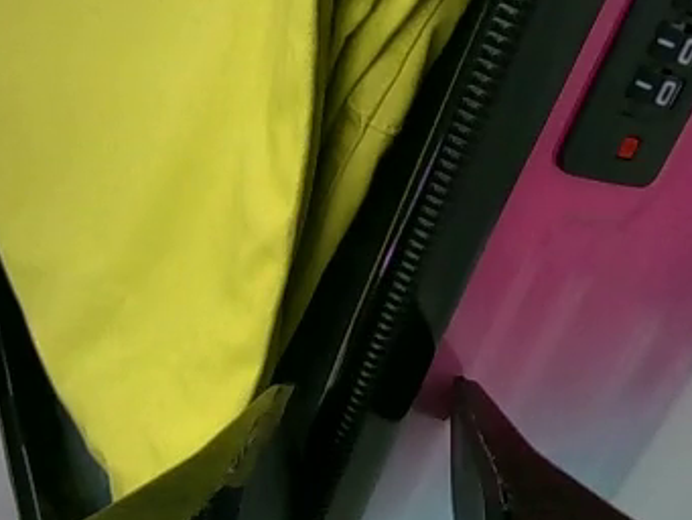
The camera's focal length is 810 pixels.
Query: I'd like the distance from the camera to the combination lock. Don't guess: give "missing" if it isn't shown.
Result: Approx. 123 mm
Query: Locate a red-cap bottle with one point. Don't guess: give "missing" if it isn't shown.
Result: missing
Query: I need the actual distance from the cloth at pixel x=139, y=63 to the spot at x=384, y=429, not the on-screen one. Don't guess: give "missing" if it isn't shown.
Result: Approx. 170 mm
